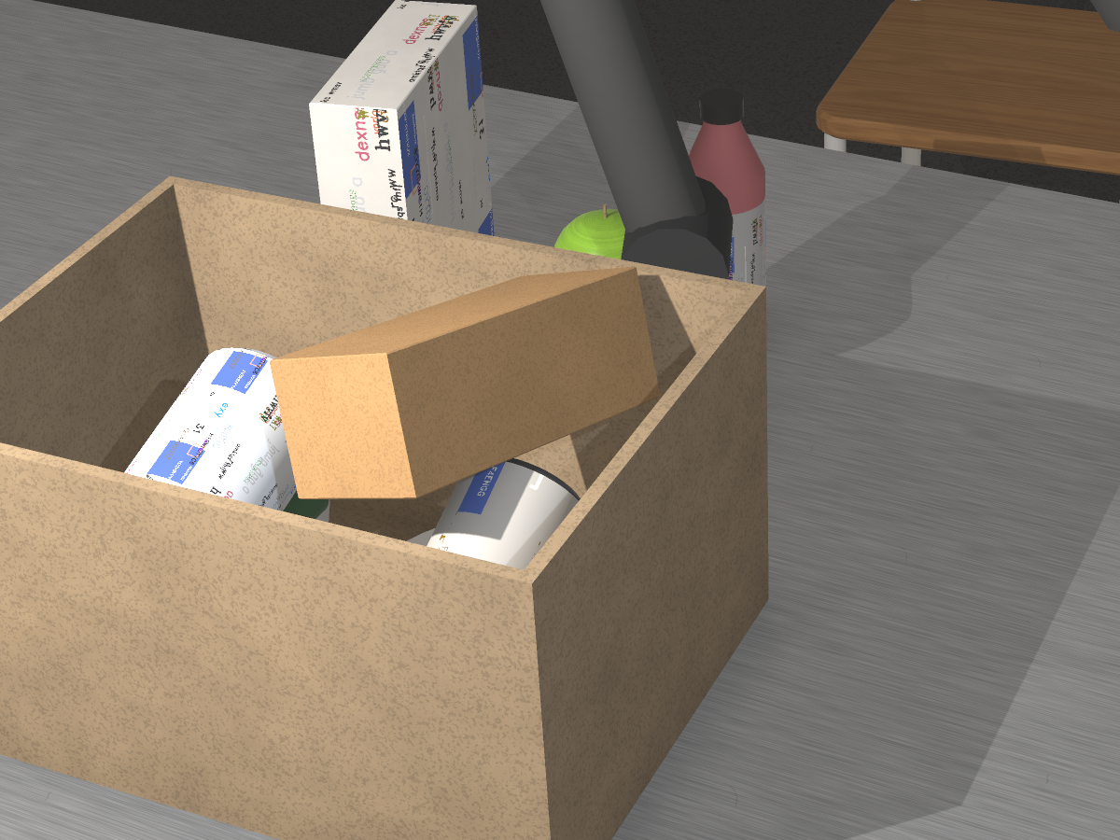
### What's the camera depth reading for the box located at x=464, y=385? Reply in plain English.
The estimated depth of the box located at x=464, y=385 from the camera is 1.3 m.

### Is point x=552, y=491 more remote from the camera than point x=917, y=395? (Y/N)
N

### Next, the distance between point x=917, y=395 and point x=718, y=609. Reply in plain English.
A straight line from point x=917, y=395 to point x=718, y=609 would be 0.3 m long.

